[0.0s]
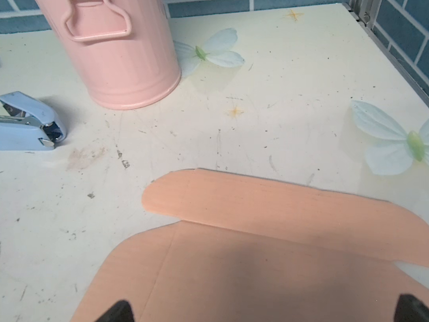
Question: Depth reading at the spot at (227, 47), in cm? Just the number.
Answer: 32.4

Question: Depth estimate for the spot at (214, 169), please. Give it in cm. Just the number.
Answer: 21.6

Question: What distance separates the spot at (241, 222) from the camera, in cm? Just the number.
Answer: 18.5

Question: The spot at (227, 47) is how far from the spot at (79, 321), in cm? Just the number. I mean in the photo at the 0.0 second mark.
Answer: 28.0

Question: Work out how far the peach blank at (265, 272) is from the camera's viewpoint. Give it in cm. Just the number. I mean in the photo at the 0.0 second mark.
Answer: 16.4

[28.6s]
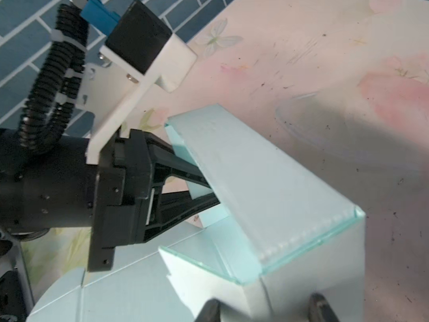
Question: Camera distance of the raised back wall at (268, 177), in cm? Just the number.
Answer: 11.0

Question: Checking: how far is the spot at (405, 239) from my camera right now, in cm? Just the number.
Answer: 24.2

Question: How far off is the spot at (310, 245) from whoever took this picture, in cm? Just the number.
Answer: 8.0

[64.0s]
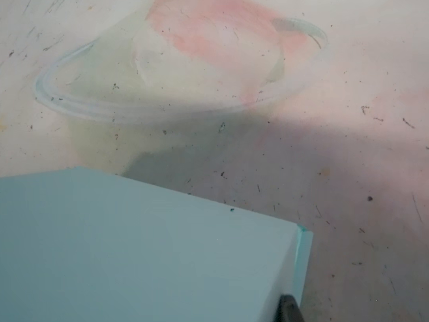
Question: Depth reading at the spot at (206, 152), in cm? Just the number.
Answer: 20.9

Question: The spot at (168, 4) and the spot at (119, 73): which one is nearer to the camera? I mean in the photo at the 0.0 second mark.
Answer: spot at (119, 73)

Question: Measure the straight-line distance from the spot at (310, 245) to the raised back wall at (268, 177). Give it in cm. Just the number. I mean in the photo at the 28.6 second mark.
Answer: 3.6

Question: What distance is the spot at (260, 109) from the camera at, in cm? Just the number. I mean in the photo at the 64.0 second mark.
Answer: 20.9

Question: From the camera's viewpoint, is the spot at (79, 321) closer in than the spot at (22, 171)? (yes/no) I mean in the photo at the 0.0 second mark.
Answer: yes

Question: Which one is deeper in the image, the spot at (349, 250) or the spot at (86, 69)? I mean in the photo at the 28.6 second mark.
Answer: spot at (86, 69)

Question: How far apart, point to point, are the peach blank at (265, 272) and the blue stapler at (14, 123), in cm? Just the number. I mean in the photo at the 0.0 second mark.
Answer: 21.8

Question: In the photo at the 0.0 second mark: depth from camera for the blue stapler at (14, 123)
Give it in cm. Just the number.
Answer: 23.7

